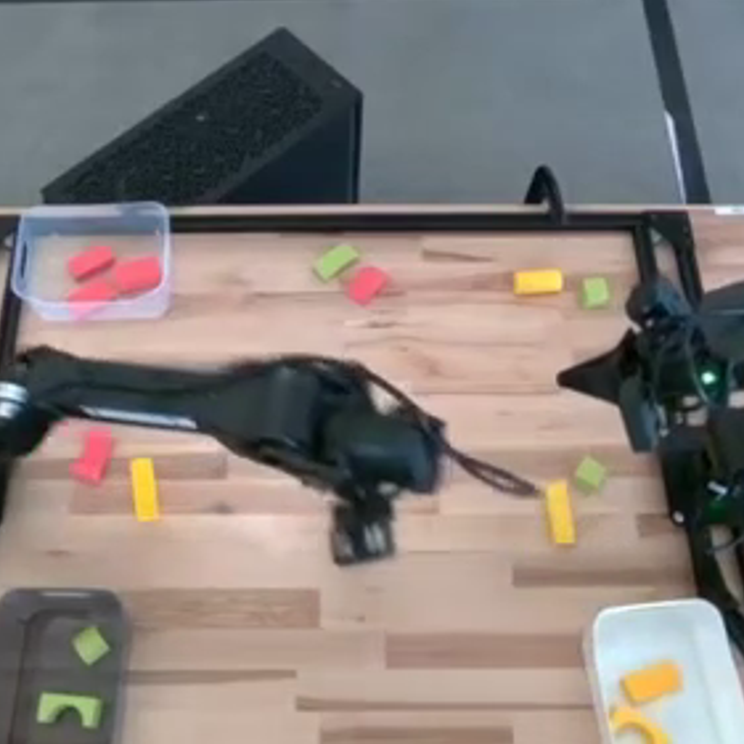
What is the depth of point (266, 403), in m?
0.610
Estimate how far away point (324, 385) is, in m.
0.656
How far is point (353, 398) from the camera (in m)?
0.653
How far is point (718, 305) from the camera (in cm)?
63.6
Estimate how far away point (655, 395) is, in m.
0.687
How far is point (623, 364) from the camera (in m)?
0.737
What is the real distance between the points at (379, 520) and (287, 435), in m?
0.182
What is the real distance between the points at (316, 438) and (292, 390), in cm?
6.7
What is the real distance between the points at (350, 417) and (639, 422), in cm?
23.6
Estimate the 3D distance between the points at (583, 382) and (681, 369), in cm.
9.1
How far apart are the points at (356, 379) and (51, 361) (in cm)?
27.4
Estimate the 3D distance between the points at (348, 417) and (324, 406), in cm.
14.4
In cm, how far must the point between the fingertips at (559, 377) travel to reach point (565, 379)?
1.1
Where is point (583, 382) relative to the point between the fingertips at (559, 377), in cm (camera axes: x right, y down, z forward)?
1.5, 0.4, -2.4
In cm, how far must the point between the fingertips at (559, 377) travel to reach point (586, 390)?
3.0
